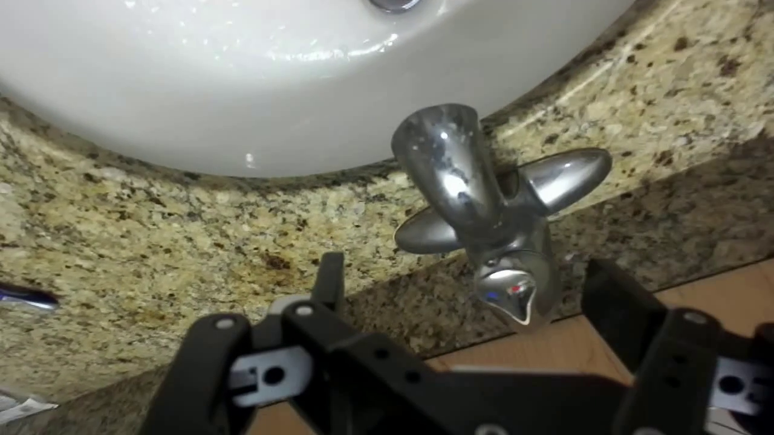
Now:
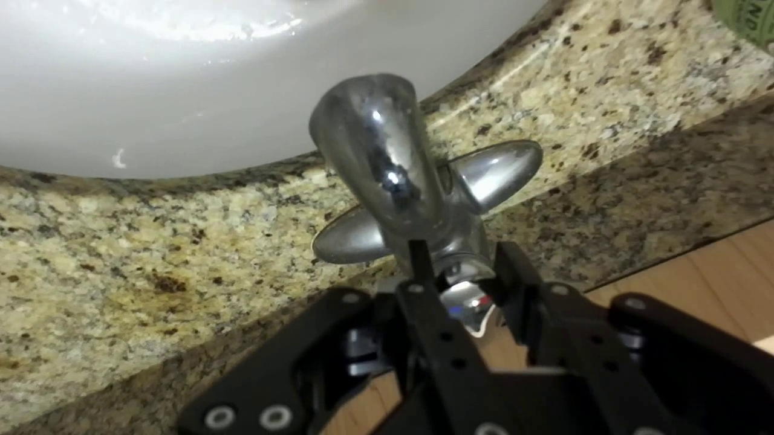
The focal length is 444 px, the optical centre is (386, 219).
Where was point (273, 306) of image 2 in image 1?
[359, 286]
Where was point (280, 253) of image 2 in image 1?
[366, 242]
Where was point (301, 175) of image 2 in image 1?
[386, 177]
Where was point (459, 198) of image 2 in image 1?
[524, 201]
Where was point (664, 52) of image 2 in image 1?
[738, 64]
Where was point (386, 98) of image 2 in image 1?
[451, 124]
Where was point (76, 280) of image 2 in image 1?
[210, 255]
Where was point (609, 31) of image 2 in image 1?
[675, 48]
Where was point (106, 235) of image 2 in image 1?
[234, 221]
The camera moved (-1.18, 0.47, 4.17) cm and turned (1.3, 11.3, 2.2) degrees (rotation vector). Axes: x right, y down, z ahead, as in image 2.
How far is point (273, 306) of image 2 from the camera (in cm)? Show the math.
Match in image 1: (359, 286)
Lens distortion: small
Without the rotation = (359, 286) rotated by (-1.3, -11.3, -2.2) degrees = (272, 301)
Disparity in y = 301 - 306 = -5 px, too small to triangulate
Depth by eye ~ 35.8 cm
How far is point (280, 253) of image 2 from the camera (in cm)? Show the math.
Match in image 1: (366, 242)
Lens distortion: small
Without the rotation = (366, 242) rotated by (-1.3, -11.3, -2.2) degrees = (277, 255)
Disparity in x = 277 - 280 = -3 px, too small to triangulate
Depth by eye ~ 31.0 cm
